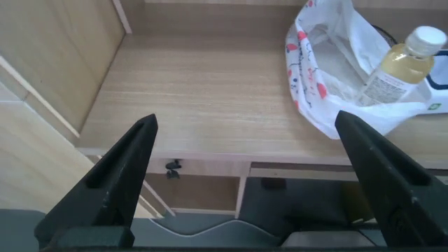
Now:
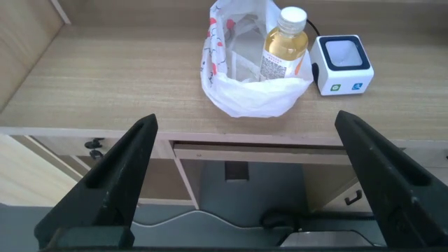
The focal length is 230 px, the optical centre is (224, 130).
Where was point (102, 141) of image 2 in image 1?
[182, 162]
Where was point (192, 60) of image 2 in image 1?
[269, 74]
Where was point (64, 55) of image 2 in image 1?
[132, 68]
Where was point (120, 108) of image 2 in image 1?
[205, 128]
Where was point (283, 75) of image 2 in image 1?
[398, 98]
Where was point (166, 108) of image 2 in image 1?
[254, 127]
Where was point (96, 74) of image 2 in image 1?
[171, 89]
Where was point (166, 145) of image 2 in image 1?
[246, 165]
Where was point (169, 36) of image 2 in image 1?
[238, 46]
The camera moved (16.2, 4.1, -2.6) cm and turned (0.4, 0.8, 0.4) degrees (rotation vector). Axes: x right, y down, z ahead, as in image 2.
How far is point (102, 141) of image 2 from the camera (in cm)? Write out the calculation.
Match in image 1: (182, 162)
Lens distortion: small
Corrected for the turn = (182, 162) rotated by (-0.4, -0.8, -0.4) degrees = (179, 164)
Parallax in x = 179 - 102 = 77 px
Pixels from centre = 179 - 224 = -45 px
Depth = (focal length * move right - pixels from centre * move ahead) / parallax = (230 * 16.2 - (-45) * (-2.6)) / 77 = (3726 - 117) / 77 = 3609 / 77 = 46.9 cm
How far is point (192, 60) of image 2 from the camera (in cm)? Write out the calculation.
Match in image 1: (269, 74)
Lens distortion: small
Corrected for the turn = (269, 74) rotated by (-0.4, -0.8, -0.4) degrees = (265, 76)
Parallax in x = 265 - 192 = 73 px
Pixels from centre = 265 - 224 = 41 px
Depth = (focal length * move right - pixels from centre * move ahead) / parallax = (230 * 16.2 - 41 * (-2.6)) / 73 = (3726 - (-106.6)) / 73 = 3832.6 / 73 = 52.5 cm
